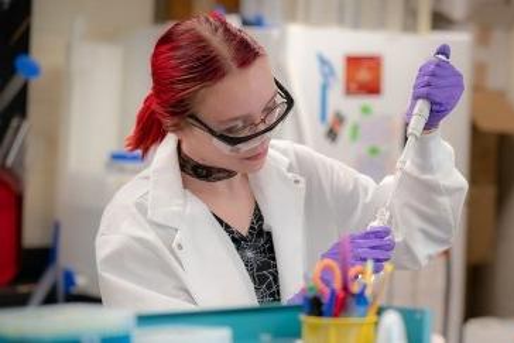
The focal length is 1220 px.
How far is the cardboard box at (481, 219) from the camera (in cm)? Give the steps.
Edge pixels: (482, 185), (480, 264)
Real size ~ 34.0 cm
Apparent size = sqrt((482 - 480)**2 + (264 - 185)**2) = 79 px
Distance from the camera = focal length * real size / apparent size = 1220 * 34.0 / 79 = 525.1 cm
